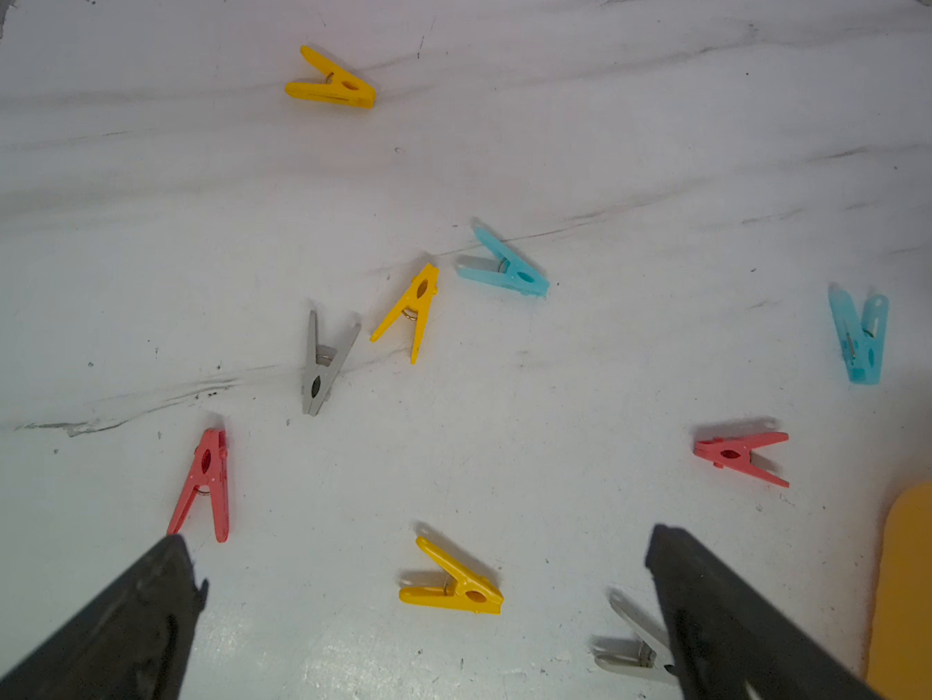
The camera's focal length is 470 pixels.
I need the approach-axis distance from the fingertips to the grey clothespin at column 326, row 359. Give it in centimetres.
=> 16.4 cm
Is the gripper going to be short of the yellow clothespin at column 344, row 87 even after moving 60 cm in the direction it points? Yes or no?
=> no
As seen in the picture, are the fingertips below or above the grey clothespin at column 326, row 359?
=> below
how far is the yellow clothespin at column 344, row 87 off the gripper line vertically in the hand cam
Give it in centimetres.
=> 5.8 cm up
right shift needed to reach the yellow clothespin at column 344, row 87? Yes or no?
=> no
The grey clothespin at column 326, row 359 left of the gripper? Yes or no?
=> yes
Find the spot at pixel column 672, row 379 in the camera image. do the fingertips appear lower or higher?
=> lower
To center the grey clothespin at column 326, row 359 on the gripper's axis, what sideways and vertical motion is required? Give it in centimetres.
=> 4.7 cm left, 7.3 cm down
